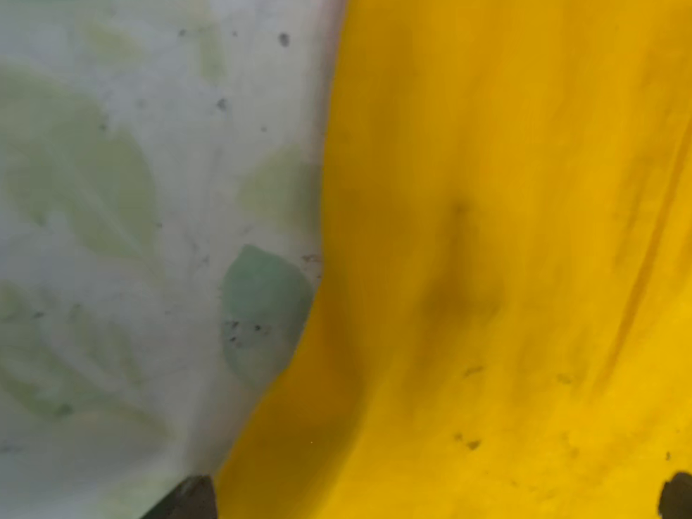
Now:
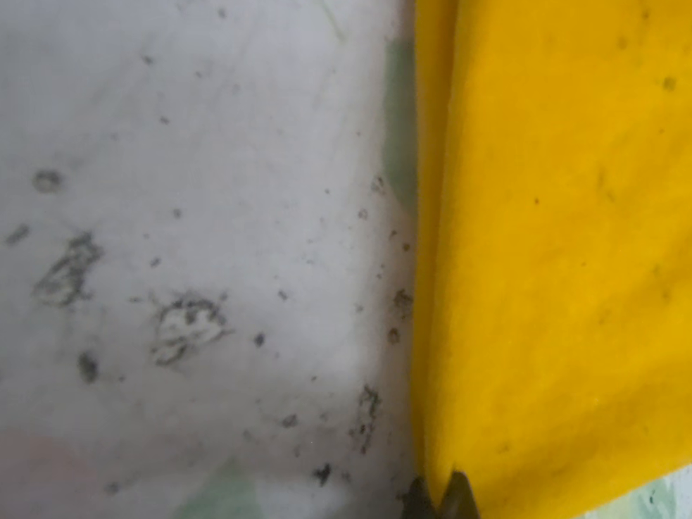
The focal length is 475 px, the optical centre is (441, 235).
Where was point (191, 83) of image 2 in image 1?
out of view
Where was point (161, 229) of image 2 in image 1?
out of view
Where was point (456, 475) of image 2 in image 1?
moved
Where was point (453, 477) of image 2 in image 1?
moved
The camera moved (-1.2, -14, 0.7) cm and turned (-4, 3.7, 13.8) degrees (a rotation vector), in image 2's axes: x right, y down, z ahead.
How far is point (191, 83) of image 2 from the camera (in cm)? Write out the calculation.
Same point in image 1: out of view, so can't triangulate
Depth by eye ≈ 6.7 cm
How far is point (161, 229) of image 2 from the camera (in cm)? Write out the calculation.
Same point in image 1: out of view, so can't triangulate
Depth by eye ≈ 6.8 cm
